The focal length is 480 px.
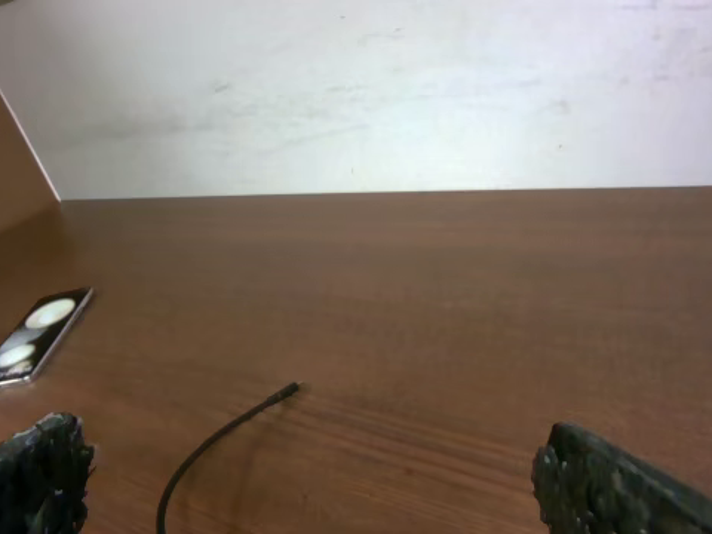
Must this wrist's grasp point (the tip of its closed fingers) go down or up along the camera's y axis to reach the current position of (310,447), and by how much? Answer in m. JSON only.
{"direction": "down", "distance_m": 0.083}

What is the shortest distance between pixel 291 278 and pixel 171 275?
0.17m

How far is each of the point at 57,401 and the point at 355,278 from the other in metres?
0.29

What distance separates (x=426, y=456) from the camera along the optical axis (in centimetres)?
29.5

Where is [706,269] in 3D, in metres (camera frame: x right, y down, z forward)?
(0.281, 0.002, 0.408)

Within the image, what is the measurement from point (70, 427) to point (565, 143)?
584 millimetres

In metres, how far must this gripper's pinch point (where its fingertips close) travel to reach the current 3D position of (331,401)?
0.26

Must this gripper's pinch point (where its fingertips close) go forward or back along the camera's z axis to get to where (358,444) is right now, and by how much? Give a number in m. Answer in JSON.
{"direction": "forward", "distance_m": 0.216}

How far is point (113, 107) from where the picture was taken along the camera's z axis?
80.0 centimetres

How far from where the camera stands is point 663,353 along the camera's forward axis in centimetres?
33.7

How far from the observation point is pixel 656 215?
498 millimetres

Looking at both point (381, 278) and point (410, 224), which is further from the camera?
point (410, 224)

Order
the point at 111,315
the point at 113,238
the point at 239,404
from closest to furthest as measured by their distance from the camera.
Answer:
1. the point at 239,404
2. the point at 111,315
3. the point at 113,238

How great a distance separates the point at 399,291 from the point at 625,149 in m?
0.30

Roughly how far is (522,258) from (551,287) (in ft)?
0.17

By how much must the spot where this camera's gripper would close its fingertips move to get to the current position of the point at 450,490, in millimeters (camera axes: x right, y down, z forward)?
(60, 90, 178)

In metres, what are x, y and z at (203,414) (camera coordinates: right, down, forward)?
(-0.115, 0.112, 0.356)

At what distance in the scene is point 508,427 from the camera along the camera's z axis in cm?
30.4

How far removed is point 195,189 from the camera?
825 millimetres

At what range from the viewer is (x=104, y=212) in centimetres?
85.1

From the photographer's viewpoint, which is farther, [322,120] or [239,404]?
[322,120]

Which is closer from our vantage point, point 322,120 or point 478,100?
point 478,100

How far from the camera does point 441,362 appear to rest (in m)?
0.36

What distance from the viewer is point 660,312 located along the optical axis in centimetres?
37.2

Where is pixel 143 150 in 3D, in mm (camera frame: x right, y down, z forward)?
(-379, -207, 826)

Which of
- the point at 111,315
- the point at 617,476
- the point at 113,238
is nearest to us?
the point at 617,476

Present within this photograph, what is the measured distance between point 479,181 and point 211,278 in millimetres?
354
